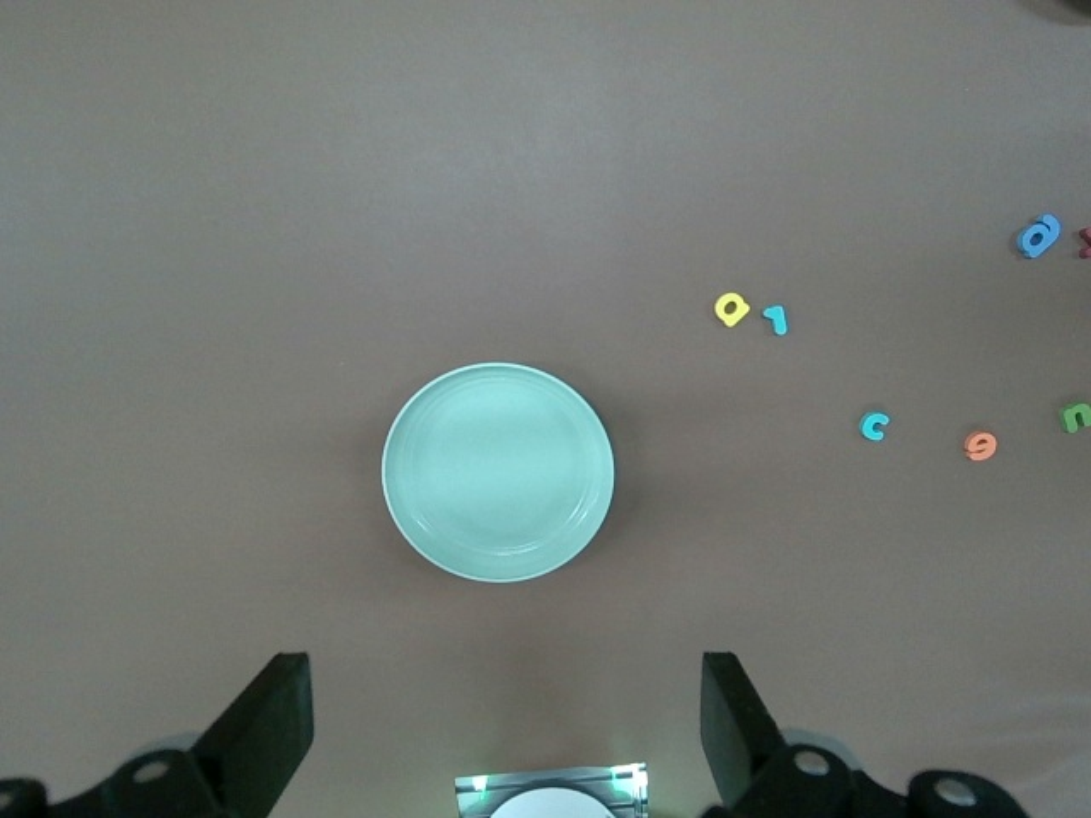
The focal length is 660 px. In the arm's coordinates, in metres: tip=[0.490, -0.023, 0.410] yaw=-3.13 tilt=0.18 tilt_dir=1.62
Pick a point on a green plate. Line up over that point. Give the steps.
Green plate: pixel (496, 474)
Going straight down, the gripper lands at: (533, 365)
Gap right in the picture ≈ -0.036 m
Gap up in the picture ≈ -0.101 m
Picture right, in the arm's axes = (cos(yaw), sin(yaw)) = (cos(-3.13), sin(-3.13)) = (-1.000, -0.012)
Picture up, in the arm's axes = (-sin(yaw), cos(yaw)) = (0.012, -1.000)
Move = gap right × picture right + gap up × picture up = -0.036 × (-1.000, -0.012) + (-0.101) × (0.012, -1.000) = (0.035, 0.101) m
Goal = tip + move = (0.490, -0.023) + (0.035, 0.101) = (0.525, 0.078) m
Length of the move = √(0.035² + 0.101²) = 0.107 m
Lined up before moving (within 0.02 m)? 0.107 ≥ 0.02, so no
